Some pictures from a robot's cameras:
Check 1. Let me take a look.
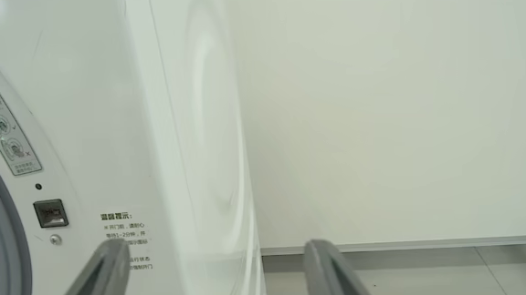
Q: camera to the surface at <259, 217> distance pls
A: 100.9 centimetres.
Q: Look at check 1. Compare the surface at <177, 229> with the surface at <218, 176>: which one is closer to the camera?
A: The surface at <177, 229>.
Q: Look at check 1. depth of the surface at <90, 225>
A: 29.9 centimetres.
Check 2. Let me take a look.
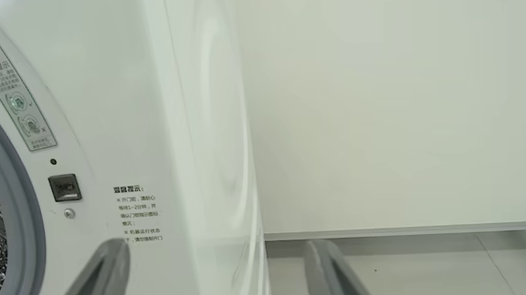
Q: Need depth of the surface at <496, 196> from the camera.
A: 101.7 centimetres.
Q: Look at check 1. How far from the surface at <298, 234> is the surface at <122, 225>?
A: 75.2 centimetres.
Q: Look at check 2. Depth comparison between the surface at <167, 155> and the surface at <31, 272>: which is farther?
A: The surface at <31, 272>.
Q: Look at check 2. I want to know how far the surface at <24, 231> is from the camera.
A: 34.7 centimetres.
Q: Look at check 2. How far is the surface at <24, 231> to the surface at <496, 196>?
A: 95.8 centimetres.
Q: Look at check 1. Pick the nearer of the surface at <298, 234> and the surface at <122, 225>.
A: The surface at <122, 225>.
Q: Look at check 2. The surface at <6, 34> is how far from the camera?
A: 29.5 centimetres.
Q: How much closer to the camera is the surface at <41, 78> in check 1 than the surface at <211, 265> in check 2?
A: 9.0 centimetres.
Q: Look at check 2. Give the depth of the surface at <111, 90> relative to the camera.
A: 30.0 centimetres.
